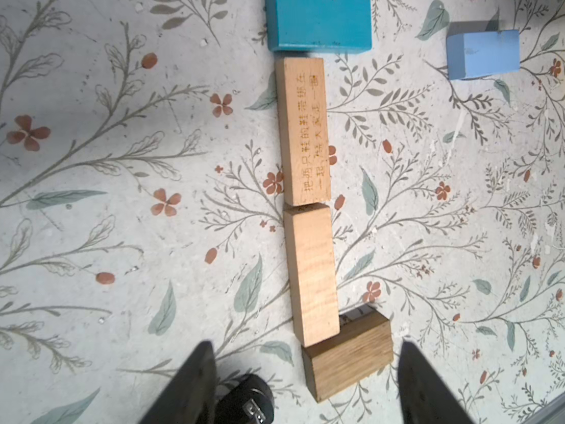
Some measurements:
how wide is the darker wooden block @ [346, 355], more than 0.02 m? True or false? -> true
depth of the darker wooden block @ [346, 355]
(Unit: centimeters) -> It's about 21 cm away.
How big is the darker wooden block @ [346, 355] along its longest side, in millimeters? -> Around 61 mm long.
